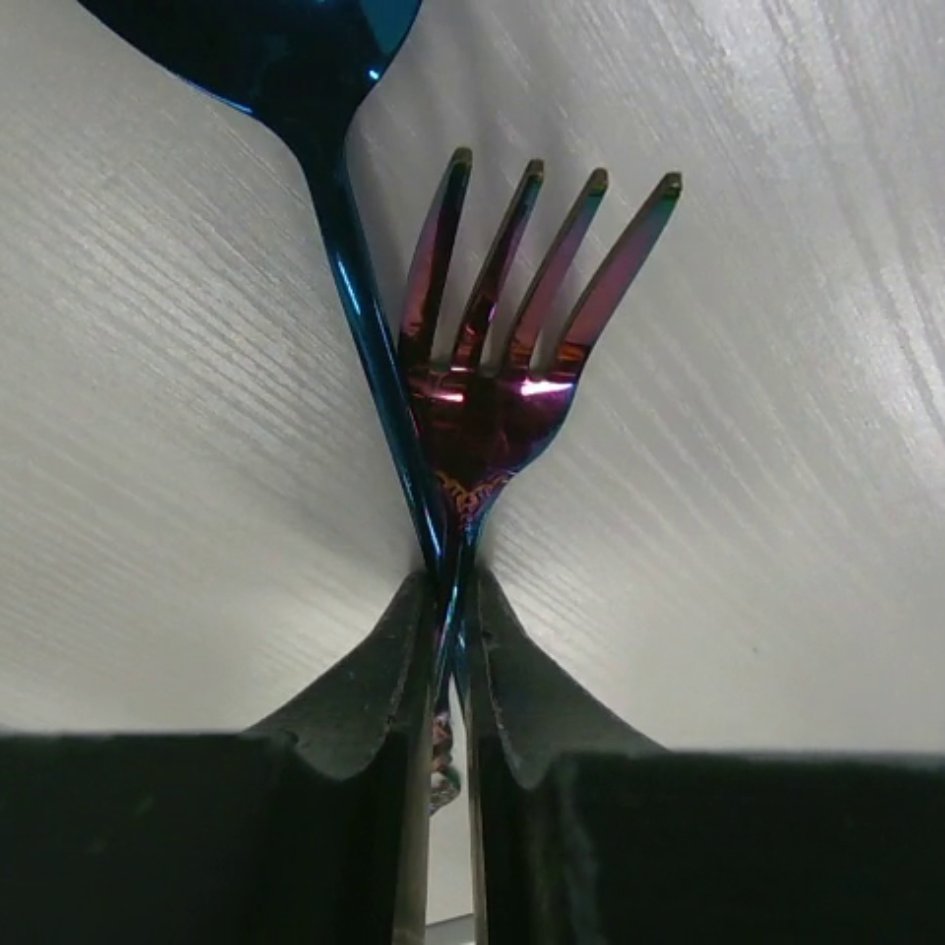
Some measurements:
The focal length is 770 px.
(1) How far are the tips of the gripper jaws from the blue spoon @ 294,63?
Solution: roughly 0.095 metres
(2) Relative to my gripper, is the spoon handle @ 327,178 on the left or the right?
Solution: Left, I think.
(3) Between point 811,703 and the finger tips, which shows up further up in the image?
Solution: The finger tips are further up in the image.
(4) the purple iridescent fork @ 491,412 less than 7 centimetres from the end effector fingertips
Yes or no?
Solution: yes
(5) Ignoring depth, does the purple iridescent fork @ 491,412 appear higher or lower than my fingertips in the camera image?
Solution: In the camera image, the purple iridescent fork @ 491,412 appears higher than the fingertips.
